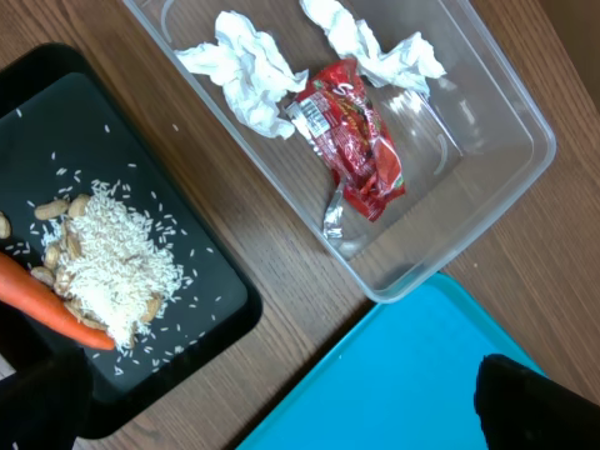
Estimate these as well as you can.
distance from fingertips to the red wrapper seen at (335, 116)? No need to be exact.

29 cm

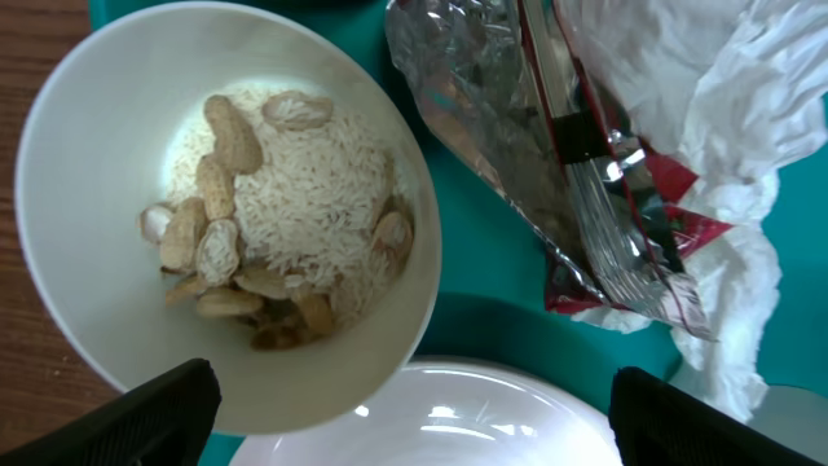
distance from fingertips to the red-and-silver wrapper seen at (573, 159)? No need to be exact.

6 cm

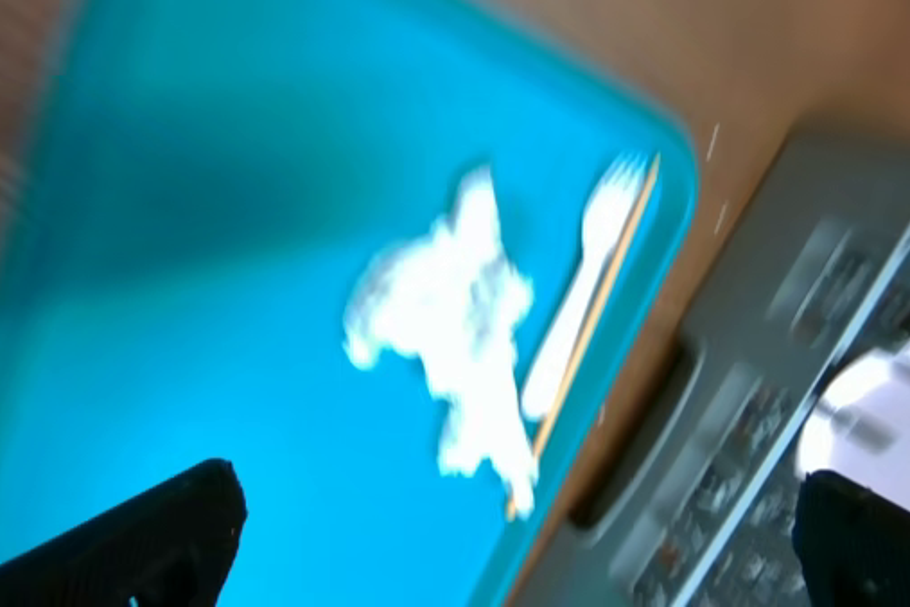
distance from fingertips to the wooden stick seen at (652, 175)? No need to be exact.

29 cm

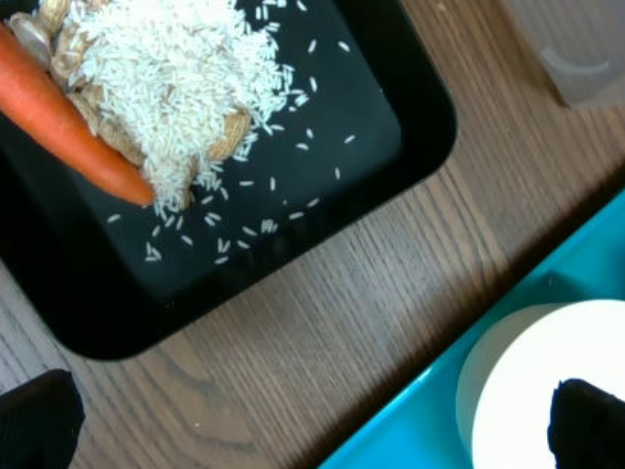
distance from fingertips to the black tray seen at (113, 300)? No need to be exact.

16 cm

